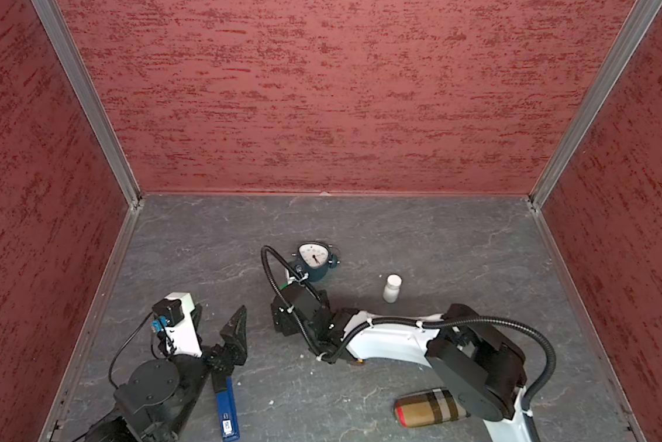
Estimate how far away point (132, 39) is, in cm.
91.8
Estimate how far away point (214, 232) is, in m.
1.159
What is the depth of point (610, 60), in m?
0.924
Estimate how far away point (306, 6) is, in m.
0.851
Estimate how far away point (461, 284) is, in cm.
105.4
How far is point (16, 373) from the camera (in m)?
0.798
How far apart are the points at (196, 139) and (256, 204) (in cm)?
24.1
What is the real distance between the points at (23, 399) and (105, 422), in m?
0.411
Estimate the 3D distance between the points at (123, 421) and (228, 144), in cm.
76.0
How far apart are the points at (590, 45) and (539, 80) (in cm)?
11.3
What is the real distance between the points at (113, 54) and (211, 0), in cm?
27.0
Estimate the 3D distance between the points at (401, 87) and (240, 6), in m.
0.394
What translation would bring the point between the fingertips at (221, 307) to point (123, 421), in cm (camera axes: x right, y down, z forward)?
-9.4, 12.3, -14.8
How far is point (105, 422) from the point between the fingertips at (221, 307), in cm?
22.7
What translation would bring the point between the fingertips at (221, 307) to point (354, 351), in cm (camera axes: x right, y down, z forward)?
21.8, 6.7, -2.1
